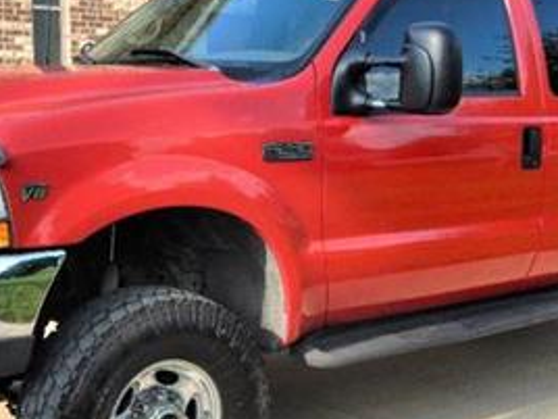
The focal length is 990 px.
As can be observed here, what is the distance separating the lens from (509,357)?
5.96m

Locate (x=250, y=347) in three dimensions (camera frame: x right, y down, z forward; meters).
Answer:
(-0.10, 0.48, 3.48)

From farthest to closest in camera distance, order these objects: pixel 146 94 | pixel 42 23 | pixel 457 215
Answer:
pixel 42 23 > pixel 457 215 > pixel 146 94

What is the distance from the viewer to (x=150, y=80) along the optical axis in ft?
11.5

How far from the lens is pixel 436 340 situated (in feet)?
13.5

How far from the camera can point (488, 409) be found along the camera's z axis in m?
4.92

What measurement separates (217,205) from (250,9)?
1.13 m

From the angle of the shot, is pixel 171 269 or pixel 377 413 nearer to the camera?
pixel 171 269

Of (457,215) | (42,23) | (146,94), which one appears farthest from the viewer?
(42,23)

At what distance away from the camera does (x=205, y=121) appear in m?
3.41

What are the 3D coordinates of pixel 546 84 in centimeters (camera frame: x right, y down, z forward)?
(124, -57, 470)

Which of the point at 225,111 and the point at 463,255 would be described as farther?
the point at 463,255

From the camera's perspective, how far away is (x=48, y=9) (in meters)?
10.5

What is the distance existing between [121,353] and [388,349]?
1.26 metres

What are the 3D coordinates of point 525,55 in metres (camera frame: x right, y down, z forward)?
(1.12, -0.70, 4.64)

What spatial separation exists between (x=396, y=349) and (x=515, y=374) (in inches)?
74.3

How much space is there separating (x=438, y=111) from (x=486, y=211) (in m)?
0.73

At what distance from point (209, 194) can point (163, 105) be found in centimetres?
33

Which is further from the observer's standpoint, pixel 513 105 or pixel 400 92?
pixel 513 105

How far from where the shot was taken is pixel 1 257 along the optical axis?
2.96 m

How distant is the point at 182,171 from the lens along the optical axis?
331cm

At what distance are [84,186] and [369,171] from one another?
48.3 inches

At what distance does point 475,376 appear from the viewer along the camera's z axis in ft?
18.1
